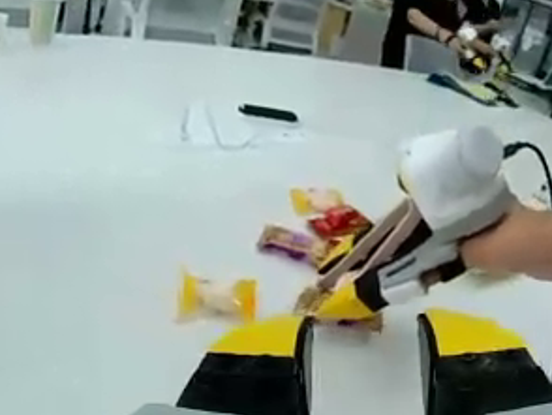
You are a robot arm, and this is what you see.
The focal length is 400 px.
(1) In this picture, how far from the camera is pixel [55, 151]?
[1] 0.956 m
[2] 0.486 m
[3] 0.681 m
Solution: [2] 0.486 m
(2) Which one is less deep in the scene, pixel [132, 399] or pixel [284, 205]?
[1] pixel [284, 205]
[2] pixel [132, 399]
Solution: [2] pixel [132, 399]
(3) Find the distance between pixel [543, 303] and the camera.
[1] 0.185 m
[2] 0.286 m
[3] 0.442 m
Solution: [3] 0.442 m
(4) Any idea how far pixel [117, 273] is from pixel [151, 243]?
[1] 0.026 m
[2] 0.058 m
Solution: [2] 0.058 m
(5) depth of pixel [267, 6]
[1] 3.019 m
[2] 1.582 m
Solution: [1] 3.019 m
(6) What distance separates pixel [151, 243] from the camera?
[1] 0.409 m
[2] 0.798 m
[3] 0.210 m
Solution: [1] 0.409 m
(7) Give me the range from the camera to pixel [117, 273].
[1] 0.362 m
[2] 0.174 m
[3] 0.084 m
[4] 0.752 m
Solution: [1] 0.362 m
